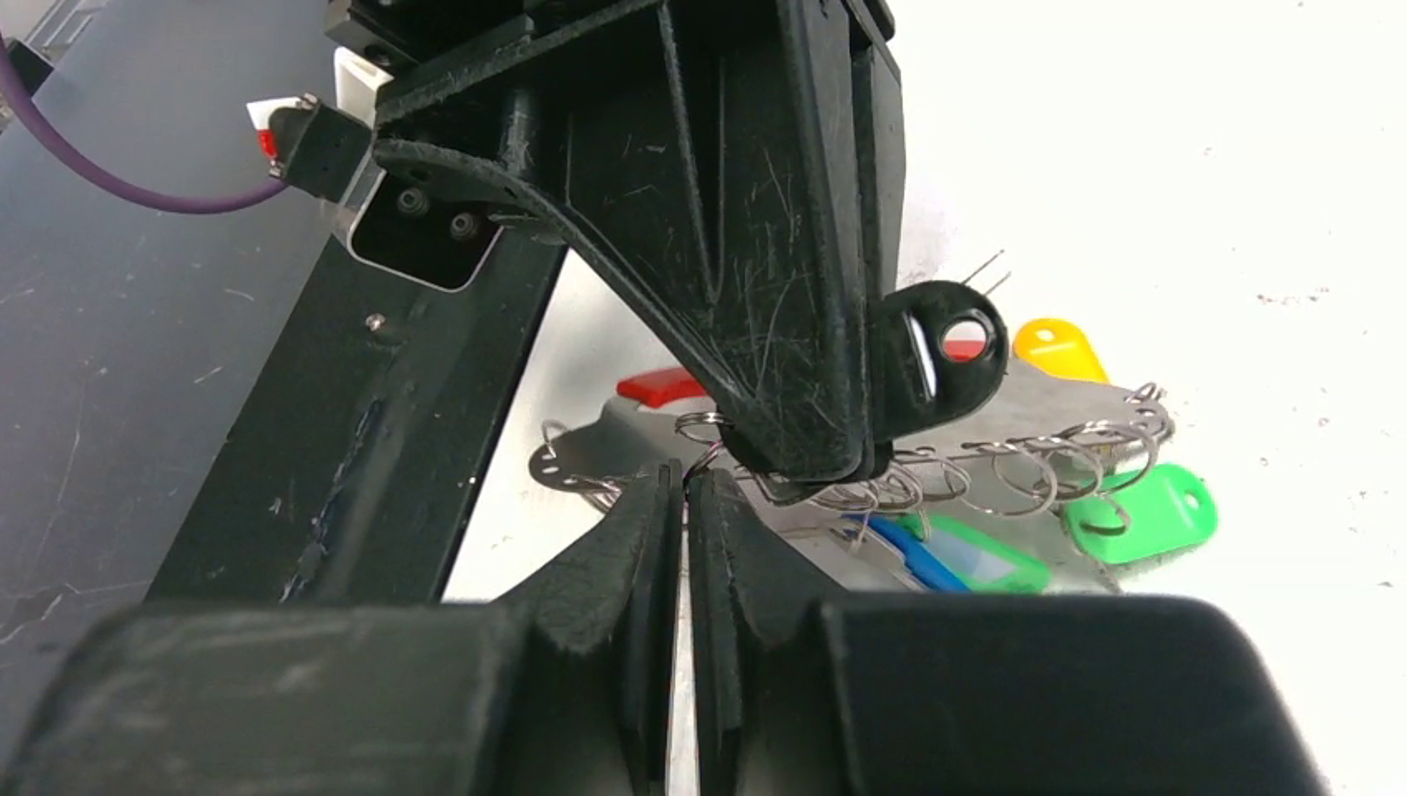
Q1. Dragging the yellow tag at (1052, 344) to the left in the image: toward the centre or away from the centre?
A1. toward the centre

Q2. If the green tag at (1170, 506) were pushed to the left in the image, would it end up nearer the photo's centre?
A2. yes

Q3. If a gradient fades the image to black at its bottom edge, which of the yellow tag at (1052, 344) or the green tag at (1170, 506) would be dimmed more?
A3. the green tag

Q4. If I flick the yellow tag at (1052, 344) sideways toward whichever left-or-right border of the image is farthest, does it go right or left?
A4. left

